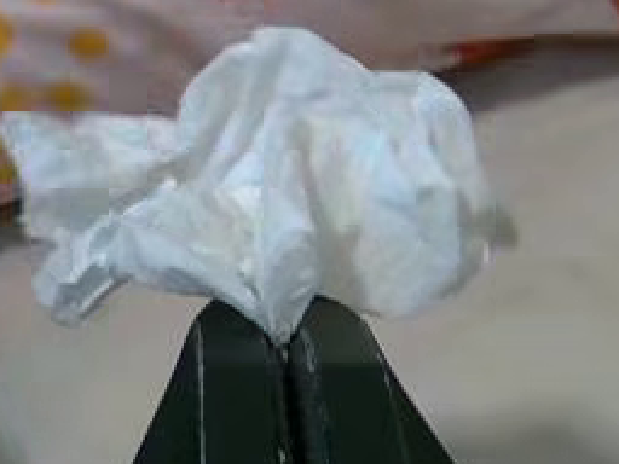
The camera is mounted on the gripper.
Out of pixel (402,126) and pixel (194,344), closest to the camera is pixel (194,344).
Pixel (346,445) appears at a camera distance of 0.079 m.
The camera is separated from pixel (344,419) by 0.082 m.
The actual distance between pixel (61,245) and pixel (194,344) is close to 0.042 m.
Looking through the camera, pixel (61,245) is about 0.127 m away.
The Euclidean distance from pixel (305,315) to pixel (402,126) measures 0.036 m.
Relative to the camera, pixel (298,206) sits at a depth of 0.112 m.
